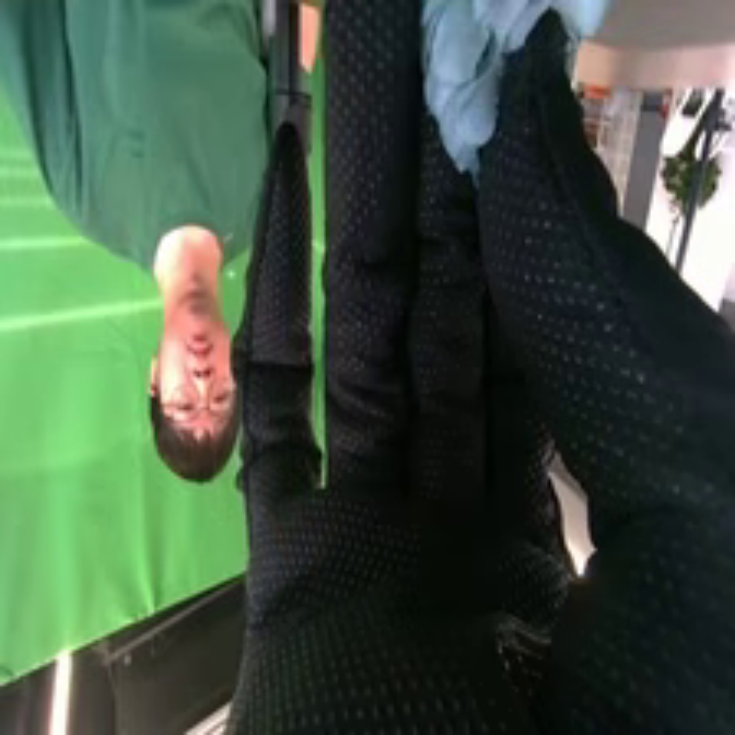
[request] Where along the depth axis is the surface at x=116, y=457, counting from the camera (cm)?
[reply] 107.3 centimetres or so.
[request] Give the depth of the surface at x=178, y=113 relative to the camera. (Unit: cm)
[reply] Looks like 73.1 centimetres.
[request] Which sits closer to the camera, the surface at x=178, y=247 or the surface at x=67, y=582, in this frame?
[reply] Looks like the surface at x=178, y=247.
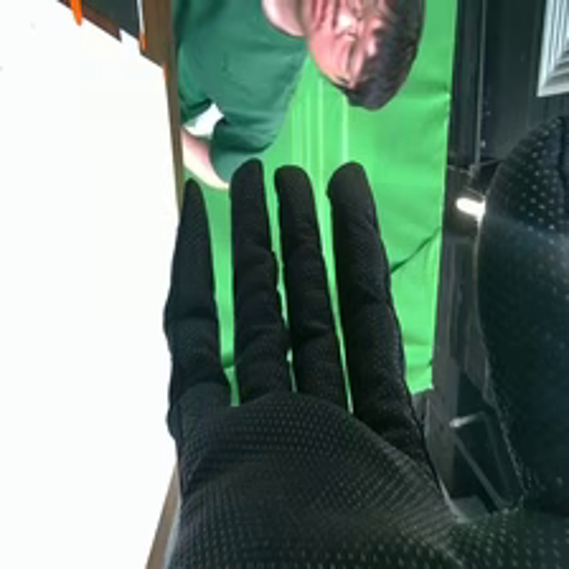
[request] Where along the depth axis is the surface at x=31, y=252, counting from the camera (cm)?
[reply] 17.2 centimetres or so.
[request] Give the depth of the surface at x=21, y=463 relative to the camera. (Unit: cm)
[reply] Looks like 15.8 centimetres.
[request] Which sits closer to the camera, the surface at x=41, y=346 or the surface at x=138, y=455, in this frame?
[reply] Looks like the surface at x=41, y=346.
